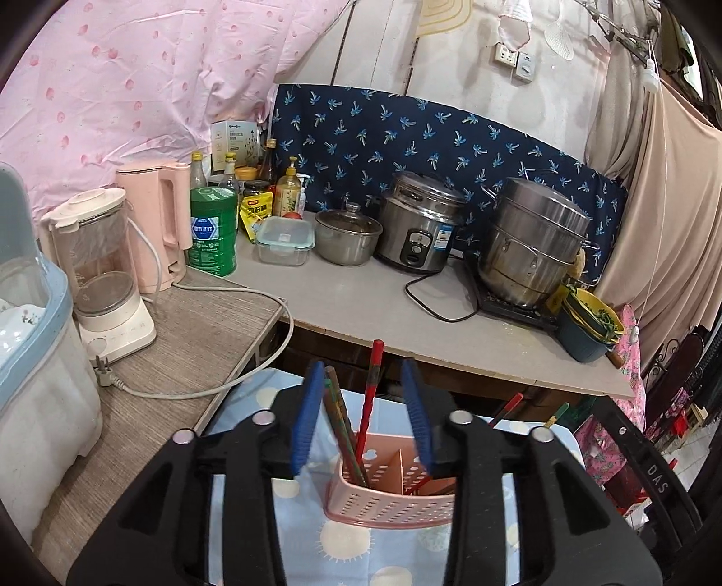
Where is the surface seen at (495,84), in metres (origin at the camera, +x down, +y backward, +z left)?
(-0.803, -0.751, -0.512)

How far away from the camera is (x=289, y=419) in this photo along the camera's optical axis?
0.079 meters

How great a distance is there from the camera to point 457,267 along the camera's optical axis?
945 mm

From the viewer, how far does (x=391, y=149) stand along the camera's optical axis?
87.5 cm

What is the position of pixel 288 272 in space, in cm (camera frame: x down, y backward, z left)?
(-5.0, -66.2, 18.0)

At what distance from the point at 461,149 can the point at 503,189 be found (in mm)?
276

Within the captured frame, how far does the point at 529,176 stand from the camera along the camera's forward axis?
0.810 metres

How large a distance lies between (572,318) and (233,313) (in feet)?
2.715

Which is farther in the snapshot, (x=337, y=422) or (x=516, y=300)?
(x=516, y=300)

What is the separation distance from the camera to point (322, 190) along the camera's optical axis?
1038 mm

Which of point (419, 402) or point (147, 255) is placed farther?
point (147, 255)

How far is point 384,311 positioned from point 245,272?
33.9 cm

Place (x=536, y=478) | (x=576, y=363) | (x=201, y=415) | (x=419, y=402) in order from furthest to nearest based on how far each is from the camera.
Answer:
(x=576, y=363)
(x=201, y=415)
(x=419, y=402)
(x=536, y=478)

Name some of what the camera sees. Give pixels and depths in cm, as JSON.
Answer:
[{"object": "pink utensil basket", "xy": [388, 510], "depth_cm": 21.9}, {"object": "red chopstick", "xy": [370, 397], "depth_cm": 22.6}, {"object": "rice cooker", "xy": [420, 226], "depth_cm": 71.0}, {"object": "grey counter", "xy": [361, 307], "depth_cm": 60.9}]

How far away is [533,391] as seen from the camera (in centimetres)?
70.0

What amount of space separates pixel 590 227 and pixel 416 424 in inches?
45.32

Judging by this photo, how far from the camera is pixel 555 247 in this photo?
1.866 ft

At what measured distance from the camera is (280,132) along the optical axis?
0.904m
